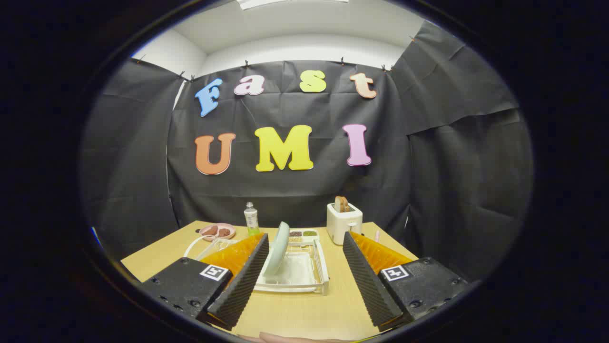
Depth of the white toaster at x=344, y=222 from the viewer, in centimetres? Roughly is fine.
around 58 centimetres
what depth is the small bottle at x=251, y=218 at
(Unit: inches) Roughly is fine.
around 25 inches
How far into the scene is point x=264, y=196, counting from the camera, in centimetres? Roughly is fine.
around 90 centimetres
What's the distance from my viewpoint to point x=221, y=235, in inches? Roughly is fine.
around 24 inches
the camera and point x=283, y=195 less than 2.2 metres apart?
yes
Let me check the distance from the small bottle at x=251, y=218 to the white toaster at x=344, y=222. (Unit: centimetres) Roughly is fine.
around 41 centimetres
